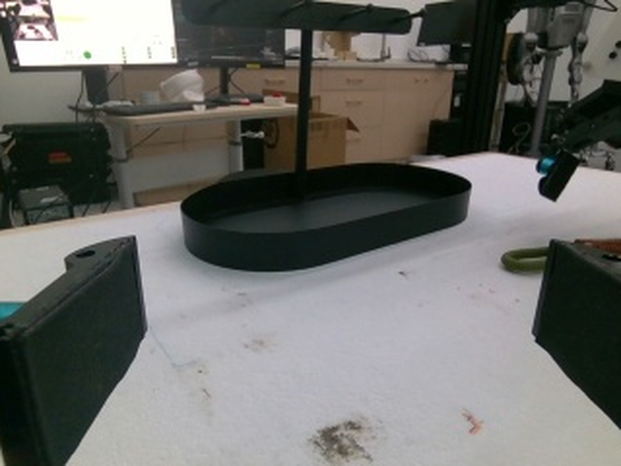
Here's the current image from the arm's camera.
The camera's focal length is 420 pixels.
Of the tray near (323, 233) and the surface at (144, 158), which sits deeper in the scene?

the surface at (144, 158)

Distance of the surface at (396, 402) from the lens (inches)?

7.3 in

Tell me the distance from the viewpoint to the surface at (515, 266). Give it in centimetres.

32.2 cm

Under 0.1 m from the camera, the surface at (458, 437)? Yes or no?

no

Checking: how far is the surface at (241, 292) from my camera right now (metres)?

0.282 m

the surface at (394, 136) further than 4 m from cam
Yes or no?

no

